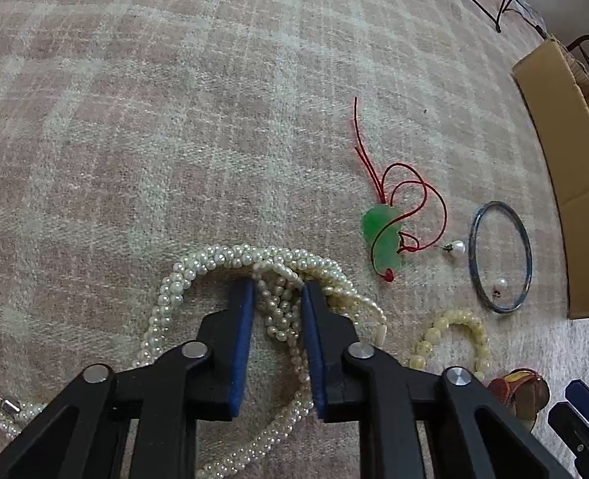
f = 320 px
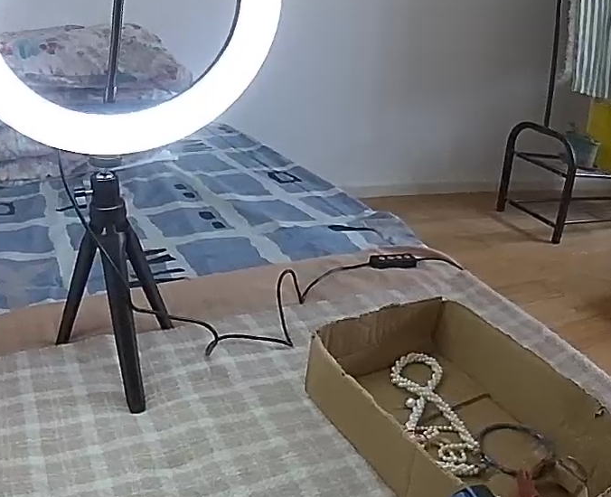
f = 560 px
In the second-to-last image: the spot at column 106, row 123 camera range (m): 0.110
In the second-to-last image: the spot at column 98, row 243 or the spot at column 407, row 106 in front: spot at column 98, row 243
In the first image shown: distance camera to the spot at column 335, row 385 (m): 0.072
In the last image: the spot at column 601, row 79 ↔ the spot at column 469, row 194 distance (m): 0.771
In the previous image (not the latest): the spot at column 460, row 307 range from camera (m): 0.152
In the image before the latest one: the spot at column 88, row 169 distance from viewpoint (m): 0.105
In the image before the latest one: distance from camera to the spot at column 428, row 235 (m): 0.152
